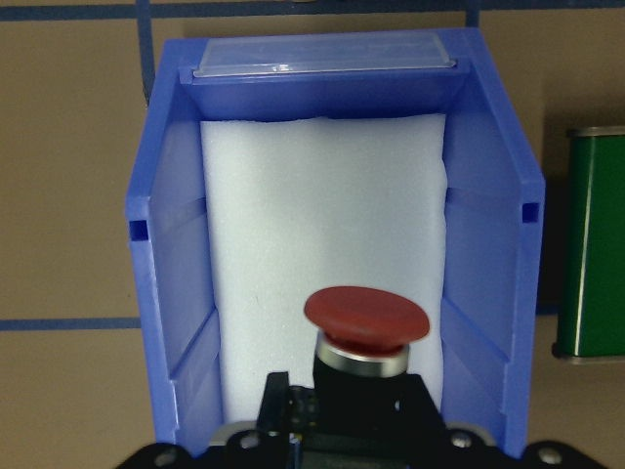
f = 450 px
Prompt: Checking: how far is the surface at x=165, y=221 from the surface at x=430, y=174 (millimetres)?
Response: 185 mm.

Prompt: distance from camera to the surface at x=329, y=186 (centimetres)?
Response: 32.4 cm.

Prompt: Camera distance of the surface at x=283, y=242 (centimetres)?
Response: 33.1 cm.

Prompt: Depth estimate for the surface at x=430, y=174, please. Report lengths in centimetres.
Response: 32.4 cm.

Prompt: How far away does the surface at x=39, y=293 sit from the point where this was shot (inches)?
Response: 14.4 in.

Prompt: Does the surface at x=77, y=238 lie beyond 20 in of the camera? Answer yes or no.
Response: No.

